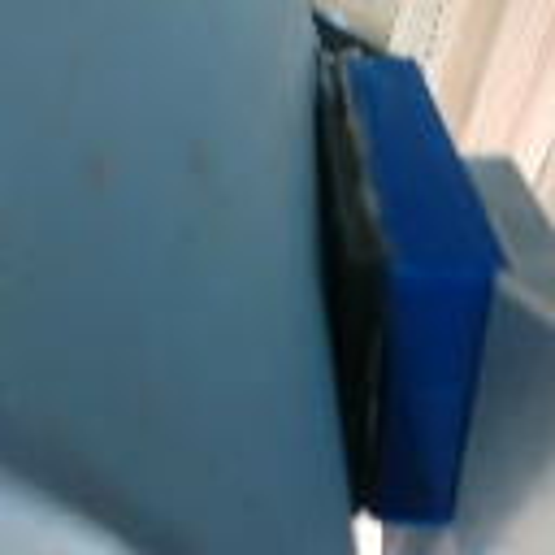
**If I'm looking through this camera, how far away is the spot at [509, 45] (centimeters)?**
38

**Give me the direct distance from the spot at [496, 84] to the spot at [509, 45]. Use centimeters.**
2

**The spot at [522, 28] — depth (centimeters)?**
37

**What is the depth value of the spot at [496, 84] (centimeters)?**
38

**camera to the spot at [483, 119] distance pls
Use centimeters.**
39

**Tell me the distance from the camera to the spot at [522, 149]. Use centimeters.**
40

